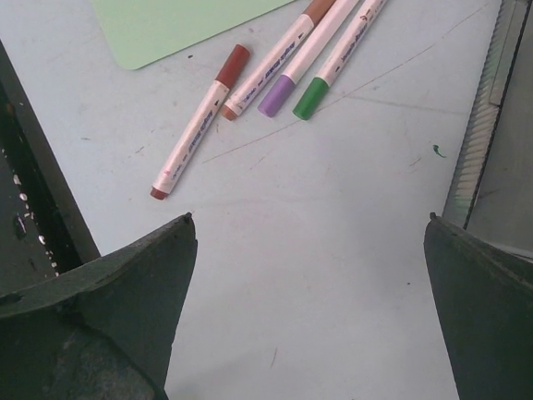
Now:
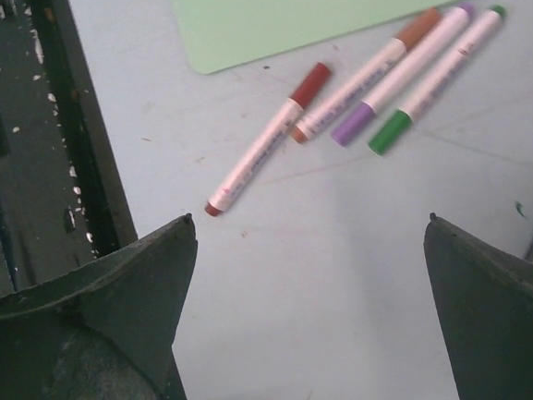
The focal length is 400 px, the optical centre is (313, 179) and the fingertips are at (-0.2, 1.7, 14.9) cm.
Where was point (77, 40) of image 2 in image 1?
[4, 55]
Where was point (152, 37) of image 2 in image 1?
[78, 43]
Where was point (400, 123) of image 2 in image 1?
[318, 89]
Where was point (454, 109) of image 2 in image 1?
[365, 70]
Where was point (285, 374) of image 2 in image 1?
[250, 338]
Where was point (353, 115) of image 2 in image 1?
[275, 87]
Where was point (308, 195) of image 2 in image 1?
[245, 167]
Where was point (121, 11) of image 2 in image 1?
[44, 23]
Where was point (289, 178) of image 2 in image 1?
[225, 154]
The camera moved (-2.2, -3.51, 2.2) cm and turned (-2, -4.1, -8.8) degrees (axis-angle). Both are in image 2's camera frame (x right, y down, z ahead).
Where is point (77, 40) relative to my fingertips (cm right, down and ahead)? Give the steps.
Match in image 1: (4, 55)
Lens distortion: small
Corrected for the turn = (4, 55) rotated by (2, 4.1, 8.8) degrees = (66, 4)
Parallax in y = 4 − 40 = -36 px
Pixels from centre = 4 − 179 = -175 px
Depth = (focal length × move down − pixels from centre × move ahead) ÷ parallax = (400 × (-3.51) − (-175) × 2.2) ÷ (-36) = (-1404 − (-385)) ÷ (-36) = -1019 ÷ (-36) = 28.3 cm
Right of the camera ≈ -17.0 cm
Down from the camera ≈ -10.0 cm
From the fingertips = (right, down, depth) − fingertips = (-17.0, -10.0, 28.3) − (-0.2, 1.7, 14.9) = (-16.8, -11.7, 13.4) cm
Would the fingertips close on that exact spot? no
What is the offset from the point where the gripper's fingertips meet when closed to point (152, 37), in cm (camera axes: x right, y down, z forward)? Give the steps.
Match in image 1: (78, 43)
Lens distortion: small
Corrected for the turn = (78, 43) rotated by (2, 4.1, 8.8) degrees = (136, 1)
Parallax in y = 1 − 37 = -36 px
Pixels from centre = 1 − 179 = -178 px
Depth = (focal length × move down − pixels from centre × move ahead) ÷ parallax = (400 × (-3.51) − (-178) × 2.2) ÷ (-36) = (-1404 − (-391.6)) ÷ (-36) = -1012.4 ÷ (-36) = 28.1 cm
Right of the camera ≈ -11.4 cm
Down from the camera ≈ -10.1 cm
From the fingertips = (right, down, depth) − fingertips = (-11.4, -10.1, 28.1) − (-0.2, 1.7, 14.9) = (-11.2, -11.8, 13.2) cm
Would the fingertips close on that exact spot? no
